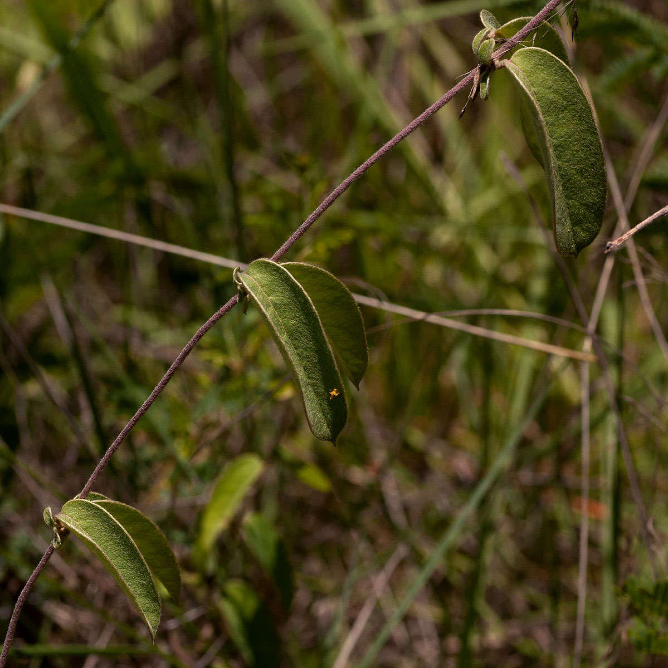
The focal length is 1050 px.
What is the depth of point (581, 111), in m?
0.279
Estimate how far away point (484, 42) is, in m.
0.288
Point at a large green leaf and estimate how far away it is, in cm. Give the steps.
Position in the image: (561, 145)
Edges: (534, 47), (588, 245)
Size in pixels = sqrt((588 - 534)^2 + (245 - 47)^2) = 205 px
Real size: about 5.5 cm
Depth = focal length * real size / size in pixels = 1050 * 5.5 / 205 = 28.2 cm
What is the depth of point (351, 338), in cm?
30.8
